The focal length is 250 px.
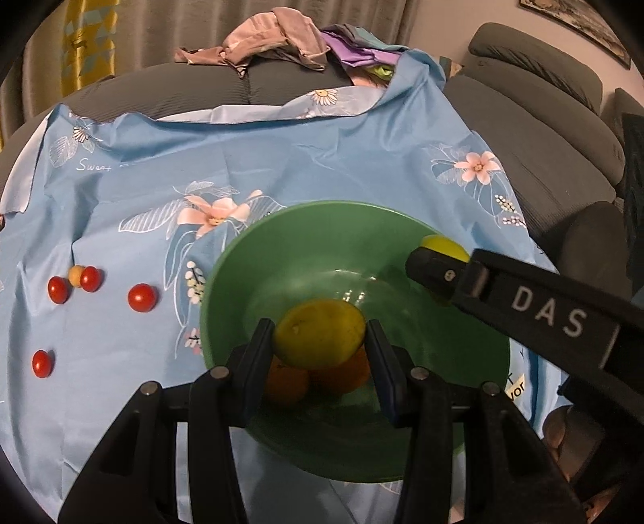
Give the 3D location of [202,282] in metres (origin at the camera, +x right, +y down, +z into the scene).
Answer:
(-0.098, 0.015, 0.185)

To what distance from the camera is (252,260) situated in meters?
0.178

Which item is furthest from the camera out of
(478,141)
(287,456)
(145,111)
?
(478,141)

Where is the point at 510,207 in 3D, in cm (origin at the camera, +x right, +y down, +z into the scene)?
(37.5, -11.3, 38.3)

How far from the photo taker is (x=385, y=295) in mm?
235

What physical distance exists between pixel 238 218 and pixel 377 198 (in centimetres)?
22.7

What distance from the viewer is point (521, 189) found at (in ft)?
1.418

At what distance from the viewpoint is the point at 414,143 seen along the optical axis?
52.9 centimetres

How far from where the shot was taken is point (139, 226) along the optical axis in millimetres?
221

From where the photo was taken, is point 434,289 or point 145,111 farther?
point 145,111

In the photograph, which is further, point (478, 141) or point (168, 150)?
point (478, 141)

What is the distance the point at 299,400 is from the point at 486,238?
372 mm

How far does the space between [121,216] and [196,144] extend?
259mm

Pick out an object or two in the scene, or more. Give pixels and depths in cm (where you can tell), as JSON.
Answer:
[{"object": "yellow-green mango", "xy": [319, 334], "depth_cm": 10.0}, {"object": "grey sofa", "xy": [535, 108]}, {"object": "blue flowered cloth", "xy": [281, 153]}, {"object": "green bowl", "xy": [305, 241], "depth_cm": 21.4}]

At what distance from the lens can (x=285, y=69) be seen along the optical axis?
44.5 cm

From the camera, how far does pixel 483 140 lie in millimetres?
474

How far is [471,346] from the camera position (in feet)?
0.522

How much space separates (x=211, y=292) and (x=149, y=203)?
0.254 meters
